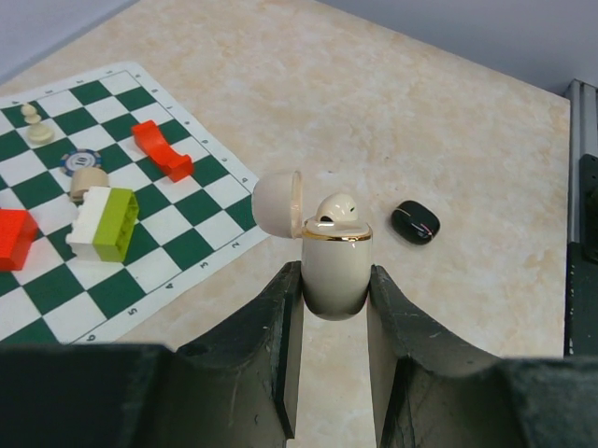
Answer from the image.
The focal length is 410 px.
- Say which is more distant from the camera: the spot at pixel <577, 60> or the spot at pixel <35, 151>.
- The spot at pixel <577, 60>.
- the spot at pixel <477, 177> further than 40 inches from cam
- No.
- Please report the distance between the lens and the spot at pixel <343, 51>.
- About 25.3 inches.
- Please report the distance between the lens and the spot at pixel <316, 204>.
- About 18.2 inches.
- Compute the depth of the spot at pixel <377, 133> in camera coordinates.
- About 21.3 inches.
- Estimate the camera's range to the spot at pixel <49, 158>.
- About 17.8 inches.
